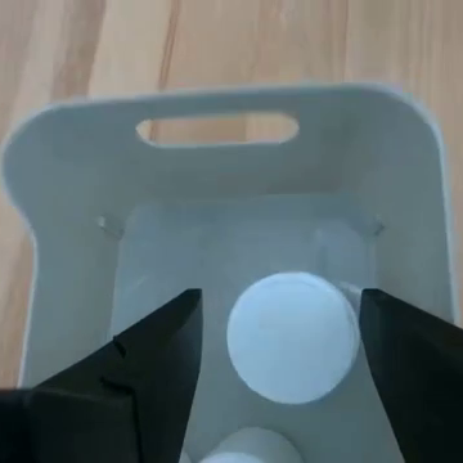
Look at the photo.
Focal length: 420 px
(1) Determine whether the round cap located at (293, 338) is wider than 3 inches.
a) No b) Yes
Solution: a)
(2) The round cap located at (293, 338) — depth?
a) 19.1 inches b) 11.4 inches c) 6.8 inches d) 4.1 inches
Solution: d)
